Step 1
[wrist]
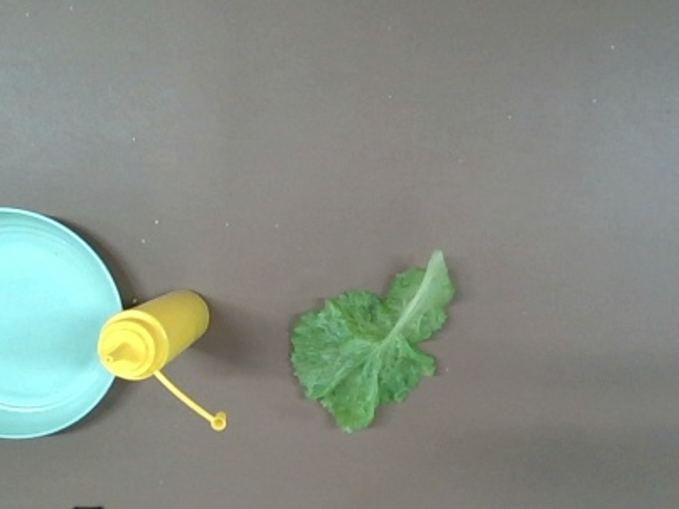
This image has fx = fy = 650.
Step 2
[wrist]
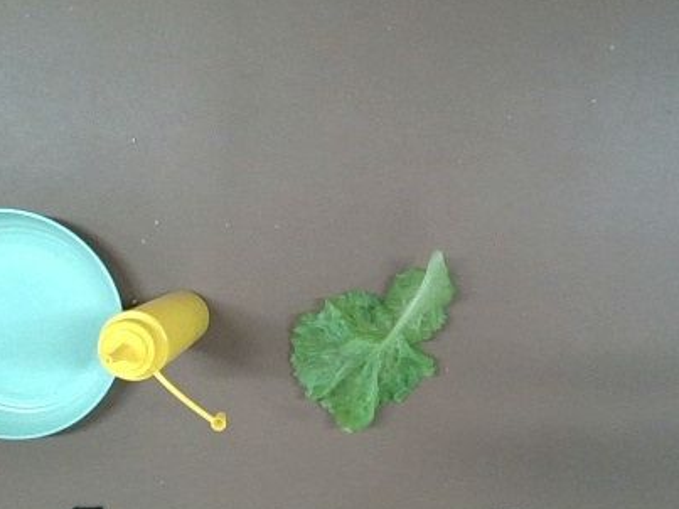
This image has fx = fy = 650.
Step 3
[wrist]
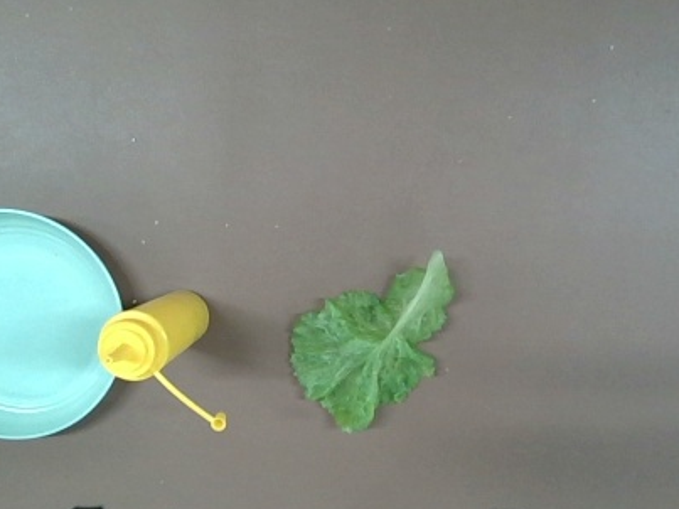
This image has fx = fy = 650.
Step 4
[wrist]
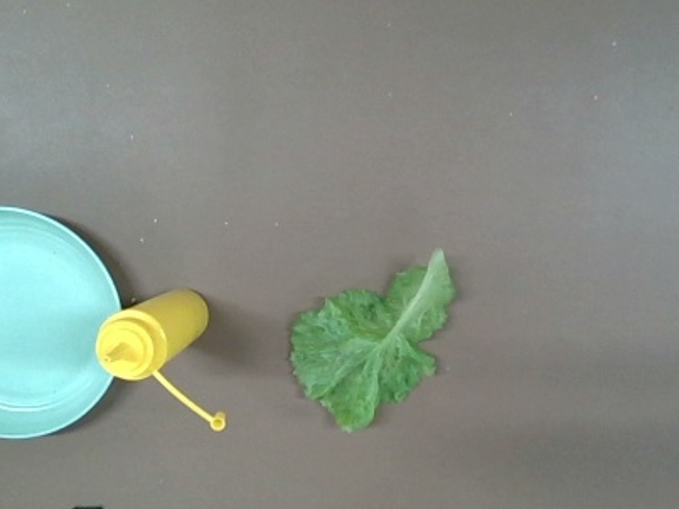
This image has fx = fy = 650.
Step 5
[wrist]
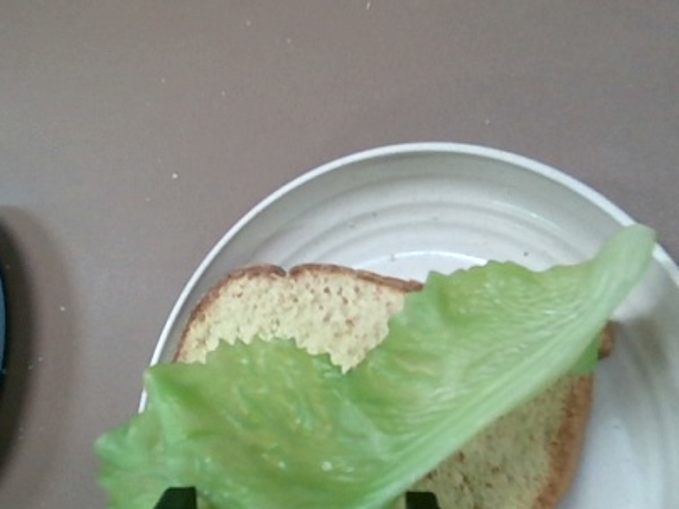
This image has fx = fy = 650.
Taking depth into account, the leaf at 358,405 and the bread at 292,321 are 7.3 centimetres apart.
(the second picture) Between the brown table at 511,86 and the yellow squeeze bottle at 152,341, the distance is 35.7 centimetres.
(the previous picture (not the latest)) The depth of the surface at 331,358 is 55.9 centimetres.
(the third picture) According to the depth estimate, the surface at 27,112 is 56.1 centimetres from the camera.
